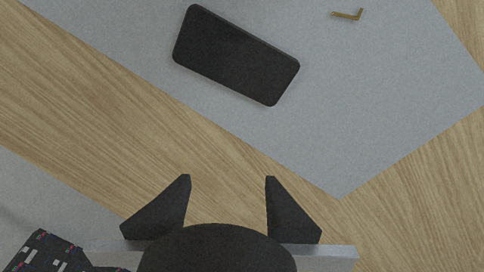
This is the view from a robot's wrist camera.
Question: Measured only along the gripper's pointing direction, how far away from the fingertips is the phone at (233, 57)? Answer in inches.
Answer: The phone at (233, 57): 8.0 in.

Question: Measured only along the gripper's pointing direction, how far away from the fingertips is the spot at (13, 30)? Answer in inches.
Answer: The spot at (13, 30): 8.1 in.

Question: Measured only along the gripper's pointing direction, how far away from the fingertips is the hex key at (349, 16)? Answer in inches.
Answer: The hex key at (349, 16): 8.3 in.

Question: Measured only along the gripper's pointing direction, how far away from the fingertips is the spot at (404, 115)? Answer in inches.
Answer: The spot at (404, 115): 8.6 in.

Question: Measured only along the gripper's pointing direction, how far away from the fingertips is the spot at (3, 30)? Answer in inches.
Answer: The spot at (3, 30): 8.1 in.

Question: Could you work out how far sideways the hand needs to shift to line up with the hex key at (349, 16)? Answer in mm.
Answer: Around 129 mm right.

